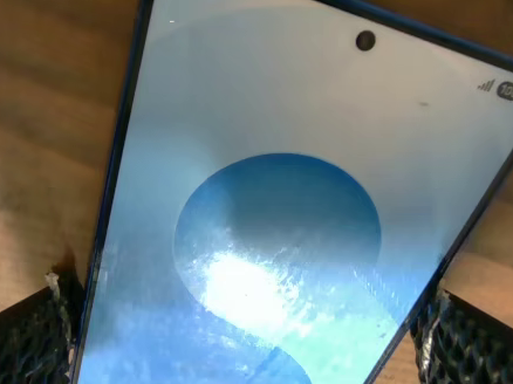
By how much, and which way, is the phone at <327, 127> off to the side of the gripper? Tell me briefly.
Probably 0.017 m to the right.
up or down, gripper frame, gripper line to the phone at <327, 127>, how far
Tell me briefly.
Moving 0.047 m up aligns it.
